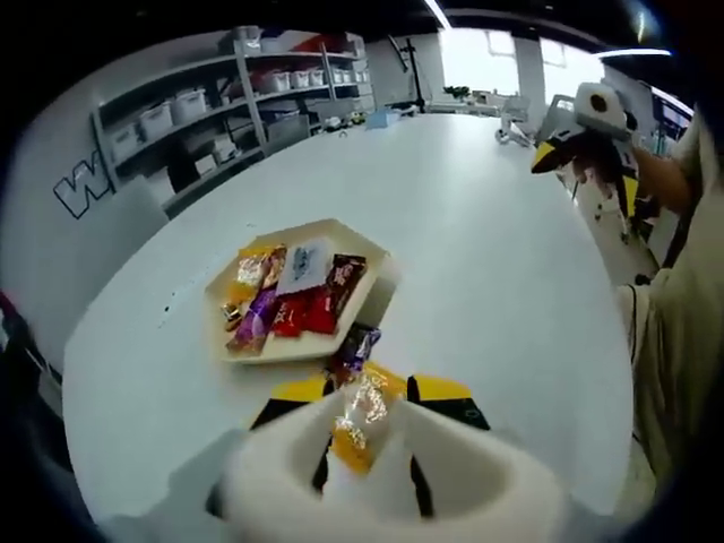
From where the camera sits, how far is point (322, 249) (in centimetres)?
25.1

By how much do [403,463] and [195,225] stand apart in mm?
702

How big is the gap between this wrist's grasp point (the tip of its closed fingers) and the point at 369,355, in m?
0.067

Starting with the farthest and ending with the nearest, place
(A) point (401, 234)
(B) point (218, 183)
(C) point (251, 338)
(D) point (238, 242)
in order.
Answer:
(B) point (218, 183)
(D) point (238, 242)
(A) point (401, 234)
(C) point (251, 338)

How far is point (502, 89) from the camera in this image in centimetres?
325.1

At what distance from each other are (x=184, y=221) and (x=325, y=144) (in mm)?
676

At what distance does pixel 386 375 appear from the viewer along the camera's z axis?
0.530 feet

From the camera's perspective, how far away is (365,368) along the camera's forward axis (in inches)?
6.58

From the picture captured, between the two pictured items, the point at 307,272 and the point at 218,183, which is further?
the point at 218,183

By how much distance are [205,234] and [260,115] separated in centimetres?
282.7

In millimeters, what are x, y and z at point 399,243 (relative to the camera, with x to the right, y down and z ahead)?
(41, -36, 296)

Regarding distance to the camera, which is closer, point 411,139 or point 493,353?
point 493,353

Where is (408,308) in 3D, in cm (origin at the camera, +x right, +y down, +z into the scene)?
(3.9, 3.3, 22.0)

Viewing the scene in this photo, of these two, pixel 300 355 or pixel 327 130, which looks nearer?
pixel 300 355

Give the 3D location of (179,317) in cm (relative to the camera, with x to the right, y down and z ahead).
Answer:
(-27.1, 6.4, 26.1)

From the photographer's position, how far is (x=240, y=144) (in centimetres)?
217.5

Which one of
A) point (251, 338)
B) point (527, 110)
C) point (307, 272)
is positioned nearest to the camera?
point (251, 338)

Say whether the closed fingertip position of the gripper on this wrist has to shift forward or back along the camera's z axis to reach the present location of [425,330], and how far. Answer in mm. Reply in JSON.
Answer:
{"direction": "forward", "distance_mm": 74}

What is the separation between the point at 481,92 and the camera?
241.6 centimetres

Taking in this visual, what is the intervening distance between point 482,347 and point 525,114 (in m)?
4.856

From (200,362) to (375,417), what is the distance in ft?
0.651

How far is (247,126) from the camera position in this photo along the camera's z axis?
7.104 ft

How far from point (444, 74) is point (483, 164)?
5.183 metres

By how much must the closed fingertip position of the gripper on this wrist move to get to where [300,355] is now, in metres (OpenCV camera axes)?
(-0.051, 0.016, 0.053)

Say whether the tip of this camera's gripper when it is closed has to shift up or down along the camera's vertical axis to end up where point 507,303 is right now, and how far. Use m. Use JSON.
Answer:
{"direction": "up", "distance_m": 0.021}

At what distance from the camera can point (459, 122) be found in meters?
1.047

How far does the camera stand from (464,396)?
0.080 meters
